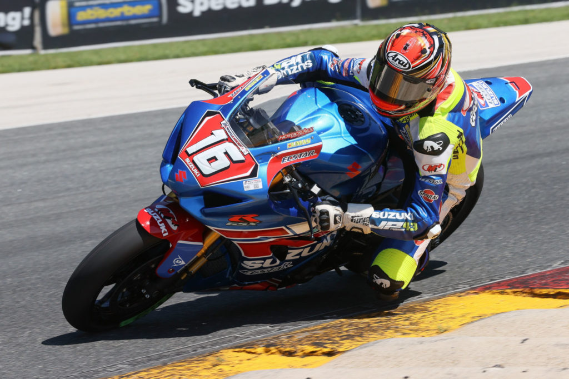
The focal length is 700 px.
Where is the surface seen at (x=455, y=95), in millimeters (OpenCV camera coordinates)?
(1006, -549, 4094)

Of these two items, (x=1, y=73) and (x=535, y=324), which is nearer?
(x=535, y=324)

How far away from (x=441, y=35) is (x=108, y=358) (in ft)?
8.44

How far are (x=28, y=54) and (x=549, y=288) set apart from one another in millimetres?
12068

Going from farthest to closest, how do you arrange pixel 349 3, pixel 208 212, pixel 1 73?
pixel 349 3 → pixel 1 73 → pixel 208 212

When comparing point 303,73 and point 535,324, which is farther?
point 303,73

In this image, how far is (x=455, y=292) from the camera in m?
4.50

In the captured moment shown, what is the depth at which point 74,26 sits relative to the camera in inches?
547

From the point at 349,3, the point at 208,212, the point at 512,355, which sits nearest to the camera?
the point at 512,355

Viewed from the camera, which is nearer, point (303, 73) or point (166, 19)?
point (303, 73)

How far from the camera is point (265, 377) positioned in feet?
10.4

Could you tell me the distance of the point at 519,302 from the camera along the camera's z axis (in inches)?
161

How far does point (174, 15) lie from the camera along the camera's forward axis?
1445cm

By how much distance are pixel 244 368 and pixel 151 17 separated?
1202cm

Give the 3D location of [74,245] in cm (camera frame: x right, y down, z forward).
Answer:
(-162, 43, 537)

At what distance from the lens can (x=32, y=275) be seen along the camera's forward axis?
487 cm

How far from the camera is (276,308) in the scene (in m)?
4.40

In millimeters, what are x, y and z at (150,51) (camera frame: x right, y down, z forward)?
(-2649, -2715, 13773)

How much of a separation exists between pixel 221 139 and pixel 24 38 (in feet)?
37.7

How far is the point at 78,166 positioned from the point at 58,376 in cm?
399

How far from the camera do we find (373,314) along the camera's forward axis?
4.24m

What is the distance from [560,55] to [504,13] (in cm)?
541

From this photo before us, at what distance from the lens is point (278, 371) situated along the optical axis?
10.6 feet
